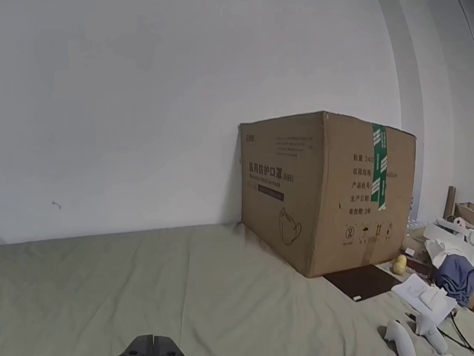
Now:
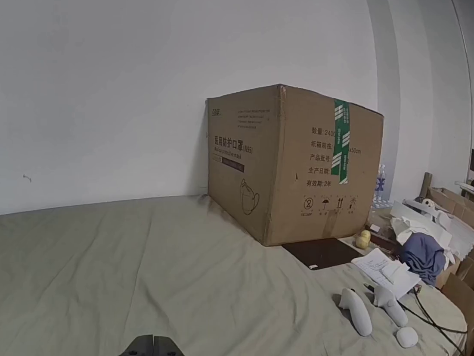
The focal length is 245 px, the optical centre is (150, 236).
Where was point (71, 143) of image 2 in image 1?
[103, 170]
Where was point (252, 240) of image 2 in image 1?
[294, 271]
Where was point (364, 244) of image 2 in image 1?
[400, 270]
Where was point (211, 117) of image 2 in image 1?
[244, 142]
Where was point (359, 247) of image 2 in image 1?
[397, 273]
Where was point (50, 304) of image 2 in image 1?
[90, 345]
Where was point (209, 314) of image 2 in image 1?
[262, 355]
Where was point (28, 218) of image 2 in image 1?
[58, 246]
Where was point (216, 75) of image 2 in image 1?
[247, 100]
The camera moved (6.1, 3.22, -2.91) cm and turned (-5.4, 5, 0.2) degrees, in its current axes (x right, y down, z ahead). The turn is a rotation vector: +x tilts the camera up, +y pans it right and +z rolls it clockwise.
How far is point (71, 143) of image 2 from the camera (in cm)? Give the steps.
Match in image 1: (103, 170)
Lens distortion: too large to triangulate
Depth ≈ 108.6 cm
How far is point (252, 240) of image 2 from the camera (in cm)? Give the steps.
Match in image 1: (294, 271)
Lens distortion: too large to triangulate
Depth ≈ 77.3 cm
